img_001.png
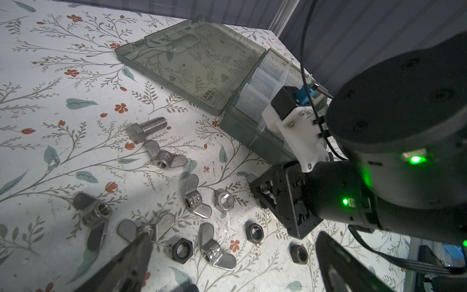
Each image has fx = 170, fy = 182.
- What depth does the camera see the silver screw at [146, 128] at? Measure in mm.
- 222 mm.
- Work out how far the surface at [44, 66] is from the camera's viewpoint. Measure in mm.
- 225 mm.
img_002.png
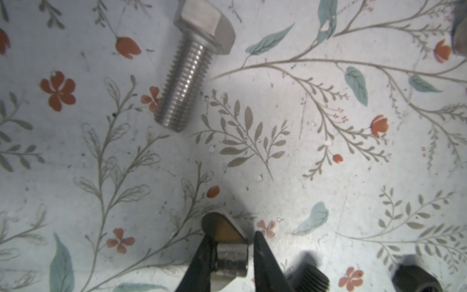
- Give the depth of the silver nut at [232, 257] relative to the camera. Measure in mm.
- 85 mm.
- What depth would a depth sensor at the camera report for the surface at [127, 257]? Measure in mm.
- 94 mm.
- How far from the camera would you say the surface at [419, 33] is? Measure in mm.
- 94 mm.
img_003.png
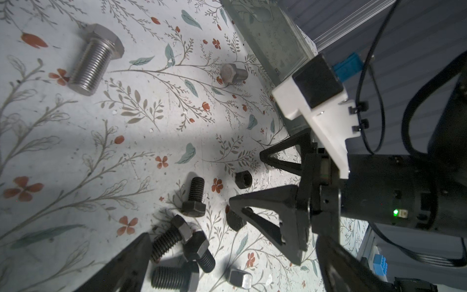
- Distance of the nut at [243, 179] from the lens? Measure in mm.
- 214 mm.
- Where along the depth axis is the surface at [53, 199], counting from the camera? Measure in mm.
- 106 mm.
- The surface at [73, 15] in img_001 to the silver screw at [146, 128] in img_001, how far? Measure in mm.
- 256 mm.
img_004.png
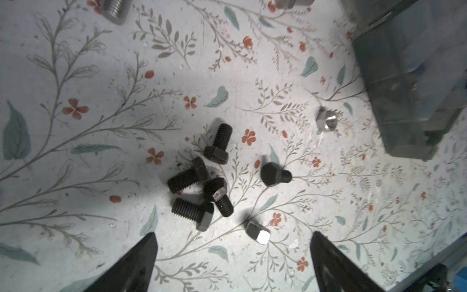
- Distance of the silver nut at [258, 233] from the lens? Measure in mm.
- 159 mm.
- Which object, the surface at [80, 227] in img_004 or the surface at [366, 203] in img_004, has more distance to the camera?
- The surface at [366, 203] in img_004.
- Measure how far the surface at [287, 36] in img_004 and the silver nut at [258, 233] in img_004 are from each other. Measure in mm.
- 208 mm.
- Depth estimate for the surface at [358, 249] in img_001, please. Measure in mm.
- 292 mm.
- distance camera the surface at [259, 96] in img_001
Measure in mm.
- 302 mm.
